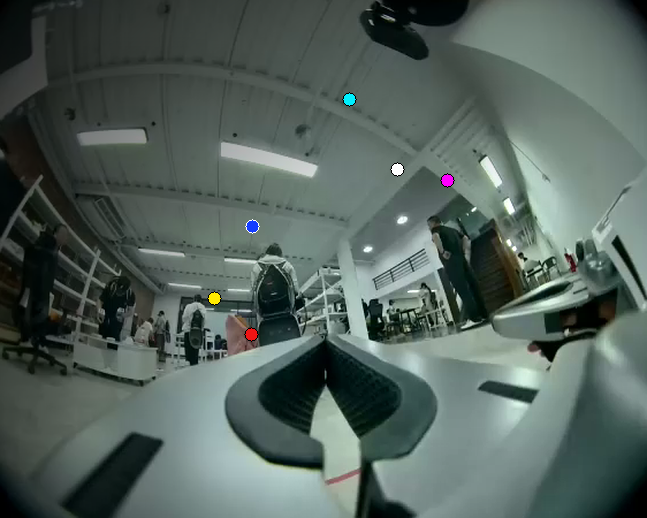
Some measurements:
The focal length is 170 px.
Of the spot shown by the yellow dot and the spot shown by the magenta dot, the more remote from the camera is the spot shown by the yellow dot.
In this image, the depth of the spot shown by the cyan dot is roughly five feet.
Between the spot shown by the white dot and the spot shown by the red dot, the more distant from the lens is the spot shown by the white dot.
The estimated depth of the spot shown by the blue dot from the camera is twelve feet.
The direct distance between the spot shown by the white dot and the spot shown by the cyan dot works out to five feet.
